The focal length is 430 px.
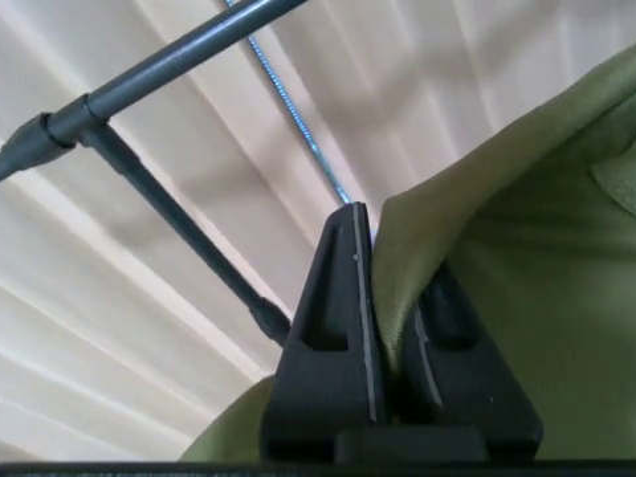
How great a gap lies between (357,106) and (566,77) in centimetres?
27.5

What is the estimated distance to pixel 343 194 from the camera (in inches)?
24.50

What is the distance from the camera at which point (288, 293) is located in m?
0.76

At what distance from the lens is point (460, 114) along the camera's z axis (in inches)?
21.79

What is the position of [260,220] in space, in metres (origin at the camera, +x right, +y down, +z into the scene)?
(-0.083, -0.027, 0.645)

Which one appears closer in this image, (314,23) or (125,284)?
(314,23)

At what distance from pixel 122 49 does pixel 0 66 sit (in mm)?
126

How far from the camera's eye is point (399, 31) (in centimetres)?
48.0

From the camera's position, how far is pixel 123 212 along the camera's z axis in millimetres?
607

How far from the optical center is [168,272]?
0.69 metres

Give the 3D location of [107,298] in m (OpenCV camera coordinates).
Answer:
(-0.340, 0.098, 0.722)

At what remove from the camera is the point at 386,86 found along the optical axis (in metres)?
0.52

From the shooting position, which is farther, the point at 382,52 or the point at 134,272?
the point at 134,272

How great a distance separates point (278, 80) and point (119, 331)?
543 mm

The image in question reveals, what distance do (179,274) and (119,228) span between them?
0.379ft

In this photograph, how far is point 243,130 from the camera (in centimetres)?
53.5

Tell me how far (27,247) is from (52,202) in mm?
103

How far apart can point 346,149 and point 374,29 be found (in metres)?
0.15

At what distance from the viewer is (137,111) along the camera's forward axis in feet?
1.75

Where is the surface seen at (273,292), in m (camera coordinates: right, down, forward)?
(-0.074, 0.092, 0.751)

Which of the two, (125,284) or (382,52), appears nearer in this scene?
(382,52)
